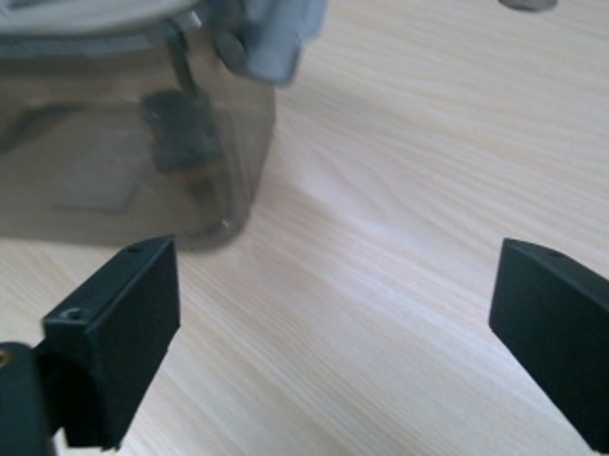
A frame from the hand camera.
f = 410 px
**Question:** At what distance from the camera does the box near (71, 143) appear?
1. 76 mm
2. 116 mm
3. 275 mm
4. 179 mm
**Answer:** 3.

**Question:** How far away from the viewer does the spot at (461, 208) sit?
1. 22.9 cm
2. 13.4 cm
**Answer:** 1.

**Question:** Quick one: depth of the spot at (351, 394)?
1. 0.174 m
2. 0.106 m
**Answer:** 1.

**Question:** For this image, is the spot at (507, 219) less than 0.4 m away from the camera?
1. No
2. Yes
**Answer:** 2.

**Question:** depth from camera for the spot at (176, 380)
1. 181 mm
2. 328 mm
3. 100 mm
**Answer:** 1.

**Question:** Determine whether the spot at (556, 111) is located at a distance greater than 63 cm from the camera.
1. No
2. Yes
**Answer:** 1.

